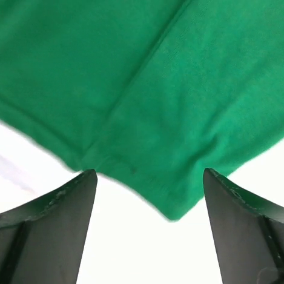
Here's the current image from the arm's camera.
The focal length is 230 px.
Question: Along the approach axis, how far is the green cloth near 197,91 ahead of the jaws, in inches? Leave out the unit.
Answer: 1.4

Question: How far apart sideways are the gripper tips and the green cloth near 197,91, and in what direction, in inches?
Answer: right 1.2

